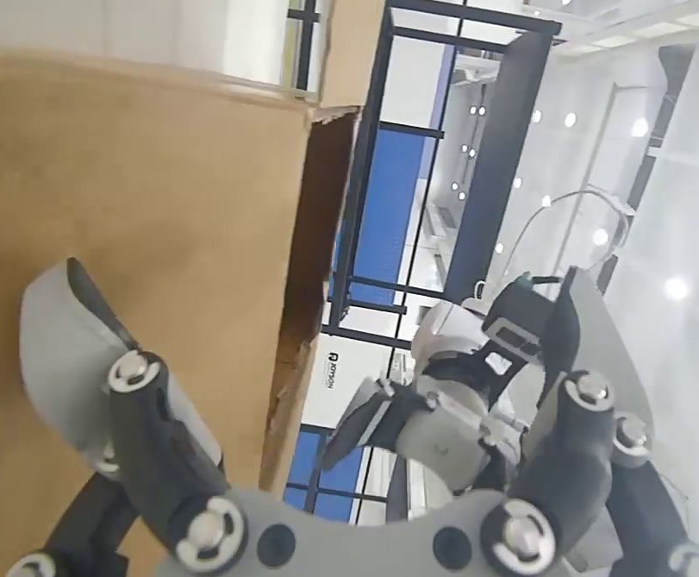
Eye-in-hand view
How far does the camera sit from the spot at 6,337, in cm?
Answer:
12.8 cm.
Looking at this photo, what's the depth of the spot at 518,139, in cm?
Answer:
86.3 cm.
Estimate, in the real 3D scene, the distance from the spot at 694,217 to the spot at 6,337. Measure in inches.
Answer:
184.4 in.
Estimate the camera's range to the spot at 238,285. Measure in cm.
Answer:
16.2 cm.
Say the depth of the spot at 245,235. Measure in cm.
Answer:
15.6 cm.
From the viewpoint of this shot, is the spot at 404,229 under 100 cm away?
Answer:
No.
